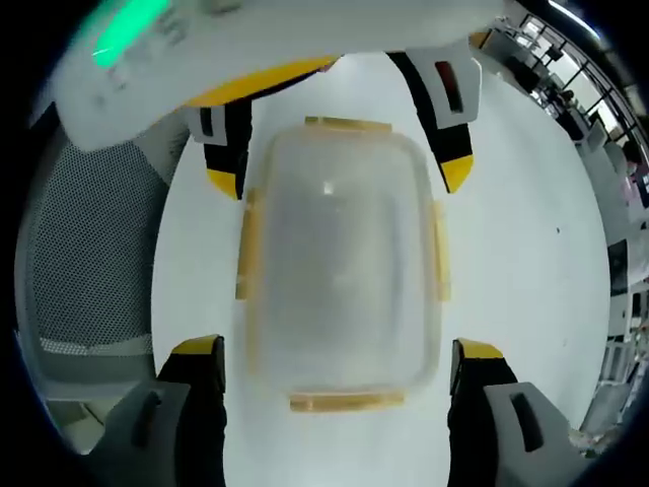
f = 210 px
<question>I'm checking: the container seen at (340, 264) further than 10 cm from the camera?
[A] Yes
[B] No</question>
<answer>A</answer>
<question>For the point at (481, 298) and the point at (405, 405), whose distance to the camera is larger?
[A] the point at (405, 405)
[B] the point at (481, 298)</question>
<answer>B</answer>
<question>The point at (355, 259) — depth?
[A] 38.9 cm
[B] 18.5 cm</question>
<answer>B</answer>
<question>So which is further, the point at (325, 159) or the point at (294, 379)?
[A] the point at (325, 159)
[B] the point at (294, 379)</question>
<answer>A</answer>
